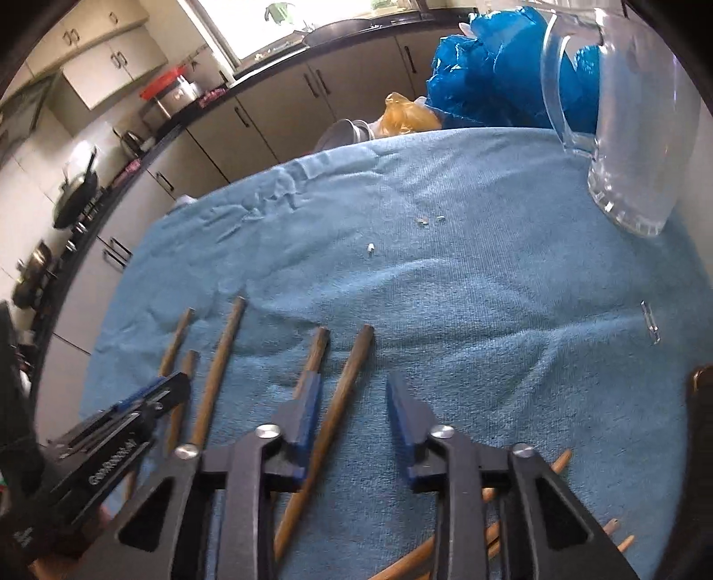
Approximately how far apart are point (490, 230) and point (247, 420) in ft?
0.614

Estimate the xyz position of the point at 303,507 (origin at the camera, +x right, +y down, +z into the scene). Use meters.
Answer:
(-0.024, 0.101, 0.110)

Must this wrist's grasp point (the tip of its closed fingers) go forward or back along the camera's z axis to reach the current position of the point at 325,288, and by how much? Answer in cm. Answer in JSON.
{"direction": "forward", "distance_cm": 4.0}

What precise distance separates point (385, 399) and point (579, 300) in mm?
119

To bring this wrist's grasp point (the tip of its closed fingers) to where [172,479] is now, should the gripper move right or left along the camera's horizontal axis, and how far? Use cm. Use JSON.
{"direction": "left", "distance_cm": 4.9}

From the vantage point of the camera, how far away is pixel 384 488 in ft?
0.346

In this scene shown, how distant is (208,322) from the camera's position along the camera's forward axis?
0.636 ft

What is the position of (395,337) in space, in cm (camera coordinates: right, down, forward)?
(2.3, 1.5, 13.9)

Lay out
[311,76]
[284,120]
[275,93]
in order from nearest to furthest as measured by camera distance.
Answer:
1. [311,76]
2. [275,93]
3. [284,120]

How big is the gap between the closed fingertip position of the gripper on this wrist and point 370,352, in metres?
0.020

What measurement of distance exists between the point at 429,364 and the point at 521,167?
0.572 ft

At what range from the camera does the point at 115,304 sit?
11.49 inches

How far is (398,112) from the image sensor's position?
43.7 cm

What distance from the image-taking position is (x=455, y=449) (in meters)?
0.068

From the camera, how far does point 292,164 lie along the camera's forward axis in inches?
10.43

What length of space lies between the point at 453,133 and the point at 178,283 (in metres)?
0.311

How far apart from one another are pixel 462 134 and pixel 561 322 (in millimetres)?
194

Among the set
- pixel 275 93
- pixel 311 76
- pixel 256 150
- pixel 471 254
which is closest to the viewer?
pixel 471 254

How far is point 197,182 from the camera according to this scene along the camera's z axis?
1119mm

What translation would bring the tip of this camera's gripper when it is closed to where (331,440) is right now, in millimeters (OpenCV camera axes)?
(-11, 29, -5)

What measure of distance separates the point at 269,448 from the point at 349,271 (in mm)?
120

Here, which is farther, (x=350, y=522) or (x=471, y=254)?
(x=471, y=254)

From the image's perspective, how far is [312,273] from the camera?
17.9 cm

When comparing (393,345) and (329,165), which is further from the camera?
(329,165)

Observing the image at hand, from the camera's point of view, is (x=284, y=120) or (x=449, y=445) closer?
(x=449, y=445)

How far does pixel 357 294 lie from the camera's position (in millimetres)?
159

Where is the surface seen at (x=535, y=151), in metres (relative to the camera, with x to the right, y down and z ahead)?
(0.161, -0.136, 0.169)
